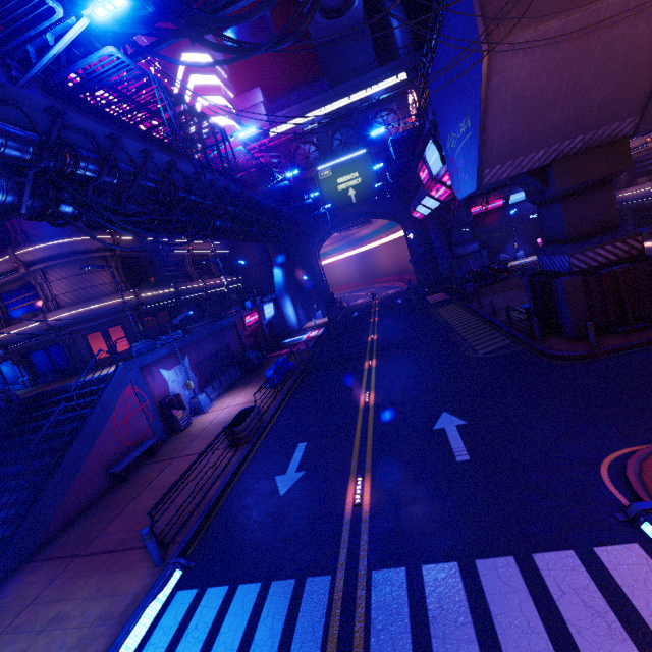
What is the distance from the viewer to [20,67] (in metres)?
7.73

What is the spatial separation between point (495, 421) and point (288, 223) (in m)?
26.3

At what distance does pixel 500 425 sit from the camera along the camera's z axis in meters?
10.3

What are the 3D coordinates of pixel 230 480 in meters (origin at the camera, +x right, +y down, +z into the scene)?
(-3.46, 5.61, 11.85)

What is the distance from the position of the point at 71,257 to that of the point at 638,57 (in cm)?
3049

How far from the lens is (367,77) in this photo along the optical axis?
136 feet

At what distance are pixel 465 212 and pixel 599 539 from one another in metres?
37.3

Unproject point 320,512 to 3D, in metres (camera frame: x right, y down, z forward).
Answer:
(-0.15, 5.14, 8.97)

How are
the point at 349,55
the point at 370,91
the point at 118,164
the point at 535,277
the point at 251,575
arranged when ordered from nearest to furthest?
1. the point at 251,575
2. the point at 118,164
3. the point at 535,277
4. the point at 370,91
5. the point at 349,55

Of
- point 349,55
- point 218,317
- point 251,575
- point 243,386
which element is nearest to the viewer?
point 251,575

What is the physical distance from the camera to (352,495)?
9234 mm

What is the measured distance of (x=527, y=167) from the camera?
1327cm

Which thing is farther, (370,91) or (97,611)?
(370,91)

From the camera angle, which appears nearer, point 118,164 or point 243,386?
point 118,164

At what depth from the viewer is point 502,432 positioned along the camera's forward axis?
9891 millimetres

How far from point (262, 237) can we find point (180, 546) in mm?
23921

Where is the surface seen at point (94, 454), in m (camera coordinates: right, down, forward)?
(-9.78, 5.44, 13.76)

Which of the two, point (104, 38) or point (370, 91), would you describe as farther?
point (370, 91)

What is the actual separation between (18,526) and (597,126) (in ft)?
81.5

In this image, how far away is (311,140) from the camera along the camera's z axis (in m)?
43.0

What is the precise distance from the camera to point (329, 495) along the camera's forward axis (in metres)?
9.54

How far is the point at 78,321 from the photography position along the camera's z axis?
22.9m

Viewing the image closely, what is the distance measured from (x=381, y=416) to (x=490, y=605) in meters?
7.73
